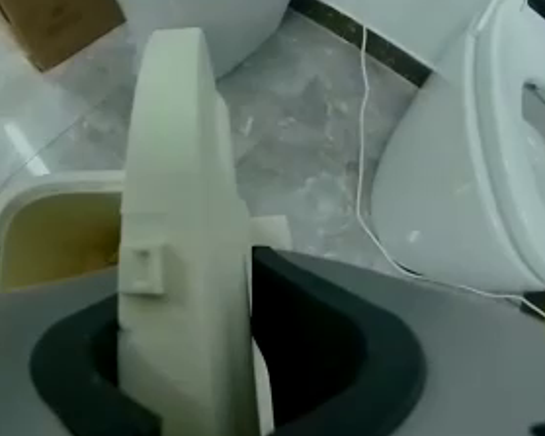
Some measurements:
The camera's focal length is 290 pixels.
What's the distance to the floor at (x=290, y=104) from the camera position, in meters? 0.776 m
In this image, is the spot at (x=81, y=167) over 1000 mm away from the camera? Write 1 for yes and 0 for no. 0
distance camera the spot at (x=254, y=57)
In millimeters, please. 784 mm
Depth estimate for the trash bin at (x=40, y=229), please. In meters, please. 0.280 m
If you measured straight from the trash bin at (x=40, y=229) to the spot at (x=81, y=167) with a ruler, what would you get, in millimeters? 414 mm
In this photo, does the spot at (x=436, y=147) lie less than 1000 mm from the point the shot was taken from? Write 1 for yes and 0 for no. 1
